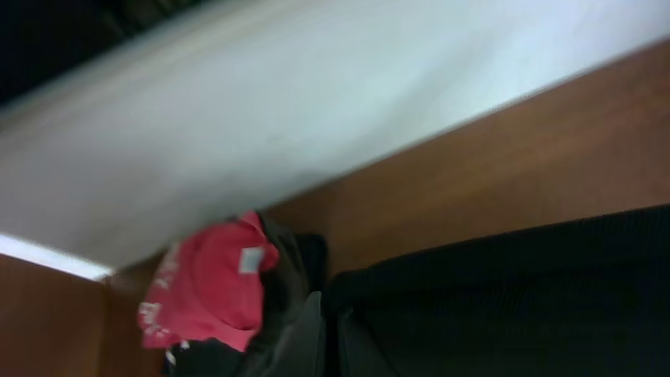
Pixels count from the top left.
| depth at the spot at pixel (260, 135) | 0.57 m |
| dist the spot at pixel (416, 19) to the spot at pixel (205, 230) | 0.44 m |
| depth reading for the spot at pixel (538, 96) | 0.67 m |
